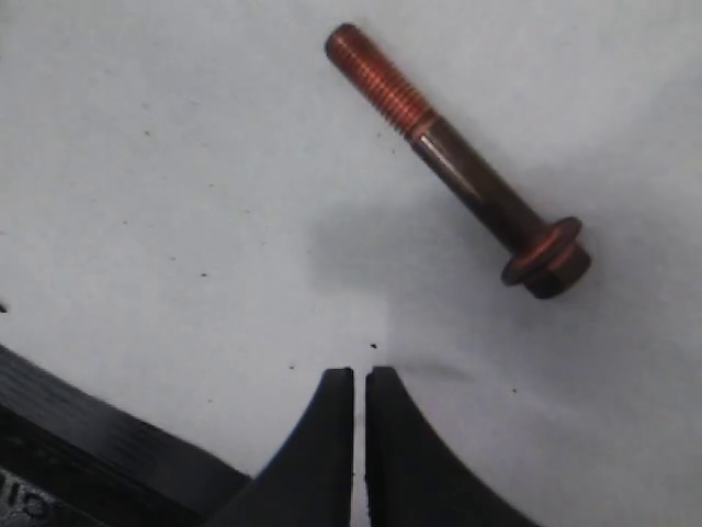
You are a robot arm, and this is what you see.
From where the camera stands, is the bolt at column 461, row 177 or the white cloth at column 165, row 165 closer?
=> bolt
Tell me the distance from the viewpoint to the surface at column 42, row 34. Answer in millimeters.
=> 141
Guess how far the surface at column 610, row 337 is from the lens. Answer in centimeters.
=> 13.5
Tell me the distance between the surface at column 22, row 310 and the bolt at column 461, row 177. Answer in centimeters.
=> 14.1
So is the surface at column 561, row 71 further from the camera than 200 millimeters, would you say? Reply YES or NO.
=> NO
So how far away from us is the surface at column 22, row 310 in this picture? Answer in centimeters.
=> 16.8
